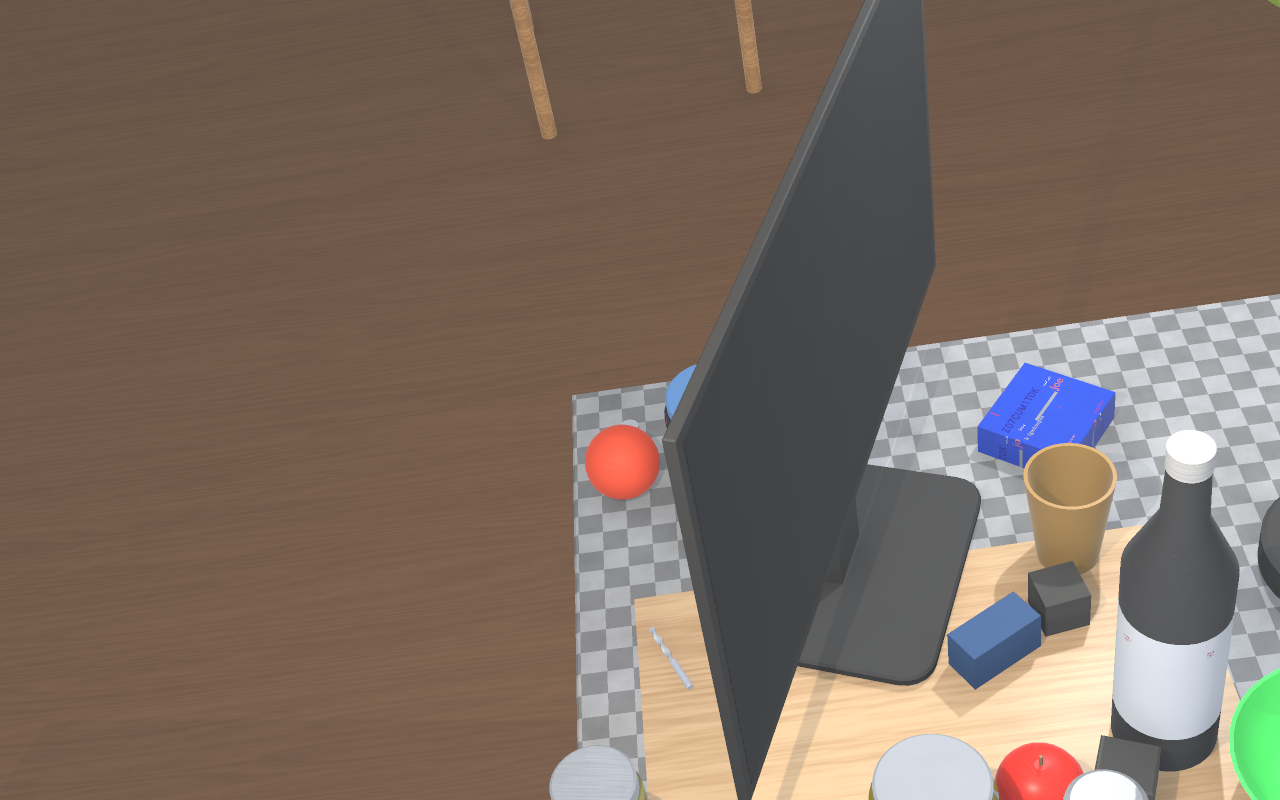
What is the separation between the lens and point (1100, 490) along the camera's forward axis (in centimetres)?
134.6

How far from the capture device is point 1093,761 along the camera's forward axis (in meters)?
1.240

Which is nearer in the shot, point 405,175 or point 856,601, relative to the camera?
point 856,601

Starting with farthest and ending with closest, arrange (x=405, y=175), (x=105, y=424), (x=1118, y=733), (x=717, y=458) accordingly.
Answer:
(x=405, y=175), (x=105, y=424), (x=1118, y=733), (x=717, y=458)

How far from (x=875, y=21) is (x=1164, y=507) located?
39.9cm

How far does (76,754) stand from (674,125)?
148.3 centimetres

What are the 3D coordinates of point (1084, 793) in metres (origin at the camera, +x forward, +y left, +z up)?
(1.073, -0.283, -0.251)

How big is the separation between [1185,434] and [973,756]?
259mm

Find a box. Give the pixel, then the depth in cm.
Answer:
(1044,415), 145.3 cm

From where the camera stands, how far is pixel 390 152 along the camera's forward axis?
3085 millimetres

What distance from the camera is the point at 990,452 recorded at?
1469 millimetres

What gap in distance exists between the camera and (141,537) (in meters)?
2.465

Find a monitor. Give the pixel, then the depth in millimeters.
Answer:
(820,413), 1200 millimeters

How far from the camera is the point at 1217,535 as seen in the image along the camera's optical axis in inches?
42.87

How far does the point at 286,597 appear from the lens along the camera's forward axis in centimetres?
233.5

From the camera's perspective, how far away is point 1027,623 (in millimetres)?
1290

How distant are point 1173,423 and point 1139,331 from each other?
12.2 centimetres

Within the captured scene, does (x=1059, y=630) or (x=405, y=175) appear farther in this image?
(x=405, y=175)

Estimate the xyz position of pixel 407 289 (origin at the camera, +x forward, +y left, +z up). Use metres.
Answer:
(2.787, 0.385, 0.183)
